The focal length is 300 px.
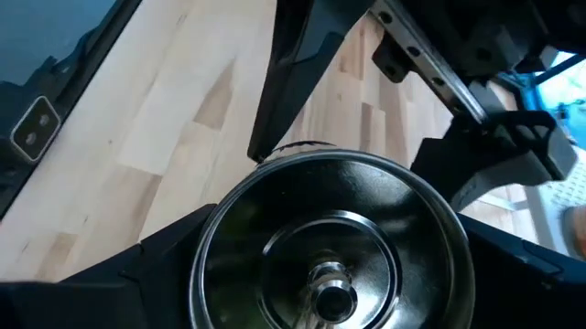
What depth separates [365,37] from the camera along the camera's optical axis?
52.0 centimetres

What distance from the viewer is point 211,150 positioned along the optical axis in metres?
0.32

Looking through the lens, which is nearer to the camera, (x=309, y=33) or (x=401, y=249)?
(x=401, y=249)

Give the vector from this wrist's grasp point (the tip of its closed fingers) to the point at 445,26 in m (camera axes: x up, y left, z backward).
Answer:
(0.075, -0.049, -0.011)

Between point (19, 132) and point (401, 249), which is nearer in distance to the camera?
point (401, 249)

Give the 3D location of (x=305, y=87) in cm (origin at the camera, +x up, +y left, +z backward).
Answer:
(2.7, -0.2, -10.5)

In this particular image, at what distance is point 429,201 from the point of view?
7.9 cm

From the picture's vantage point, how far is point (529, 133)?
139mm

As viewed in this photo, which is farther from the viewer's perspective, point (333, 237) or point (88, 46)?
point (88, 46)

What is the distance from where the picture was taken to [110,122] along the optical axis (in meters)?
0.28

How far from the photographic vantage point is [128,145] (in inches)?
11.19

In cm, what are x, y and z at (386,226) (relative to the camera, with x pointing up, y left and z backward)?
(-1.7, -2.4, -7.9)

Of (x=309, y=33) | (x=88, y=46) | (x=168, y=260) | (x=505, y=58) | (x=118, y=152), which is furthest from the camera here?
(x=88, y=46)

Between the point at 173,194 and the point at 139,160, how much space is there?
4.6cm

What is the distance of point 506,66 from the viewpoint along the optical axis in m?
0.12

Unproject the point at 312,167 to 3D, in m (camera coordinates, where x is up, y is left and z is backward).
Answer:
(-0.001, -0.004, -0.075)

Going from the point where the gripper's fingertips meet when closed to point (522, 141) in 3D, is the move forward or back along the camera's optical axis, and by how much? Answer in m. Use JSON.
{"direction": "forward", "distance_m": 0.030}

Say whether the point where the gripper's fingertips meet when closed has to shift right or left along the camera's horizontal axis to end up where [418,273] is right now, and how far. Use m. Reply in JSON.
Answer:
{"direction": "right", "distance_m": 0.022}

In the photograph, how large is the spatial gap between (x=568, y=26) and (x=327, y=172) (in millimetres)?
114

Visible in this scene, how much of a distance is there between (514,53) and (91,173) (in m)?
0.31

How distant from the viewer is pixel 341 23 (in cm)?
10.2

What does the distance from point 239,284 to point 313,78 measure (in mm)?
71

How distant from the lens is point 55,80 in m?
0.25

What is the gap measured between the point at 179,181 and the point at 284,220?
244 mm

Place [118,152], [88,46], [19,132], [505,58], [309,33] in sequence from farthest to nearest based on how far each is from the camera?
[88,46] > [118,152] > [19,132] > [505,58] > [309,33]

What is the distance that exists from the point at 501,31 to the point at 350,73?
0.36 metres

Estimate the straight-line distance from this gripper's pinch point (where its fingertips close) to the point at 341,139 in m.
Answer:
0.30
